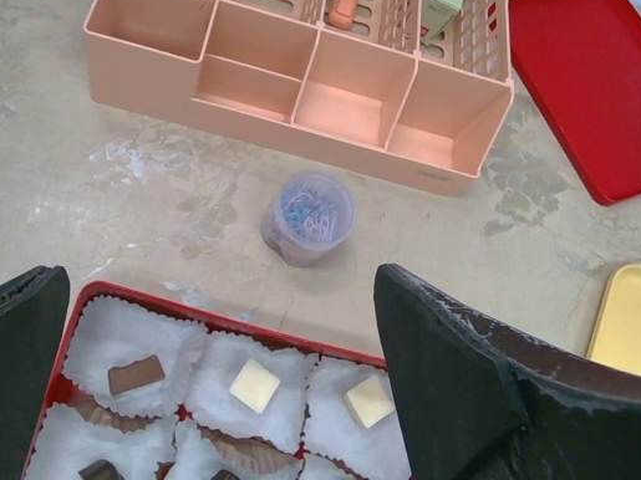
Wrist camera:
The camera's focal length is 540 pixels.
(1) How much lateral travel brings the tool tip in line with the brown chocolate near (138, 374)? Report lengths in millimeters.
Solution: 62 mm to the left
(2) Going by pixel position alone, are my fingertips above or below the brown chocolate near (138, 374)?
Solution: above
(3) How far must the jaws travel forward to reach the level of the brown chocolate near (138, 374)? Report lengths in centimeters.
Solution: 6.1 cm
